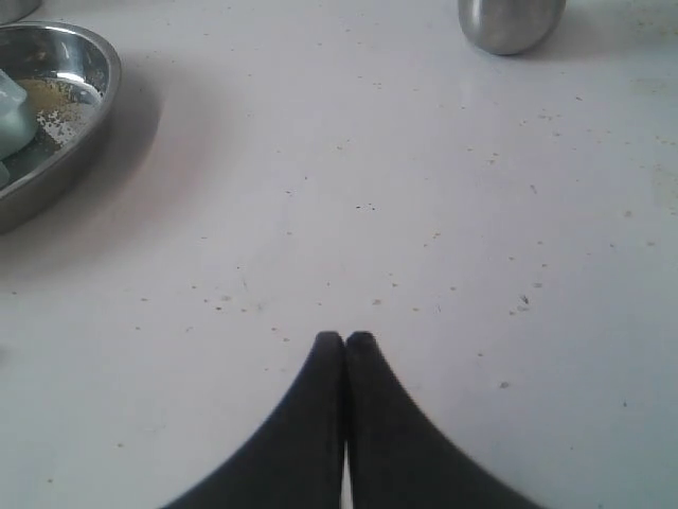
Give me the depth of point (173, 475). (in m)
0.218 m
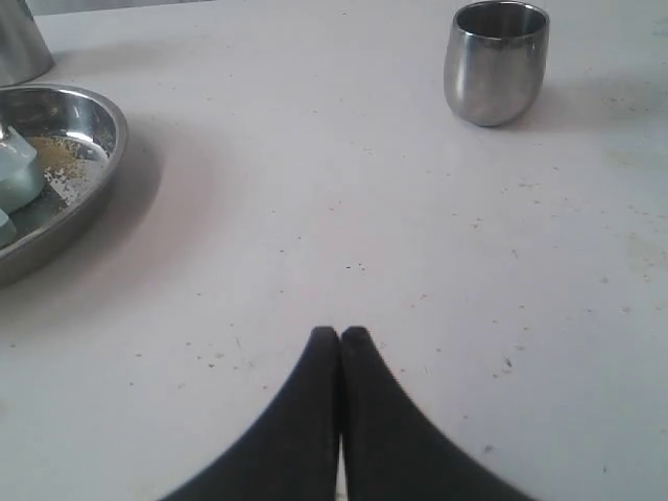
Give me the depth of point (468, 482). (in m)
0.062 m
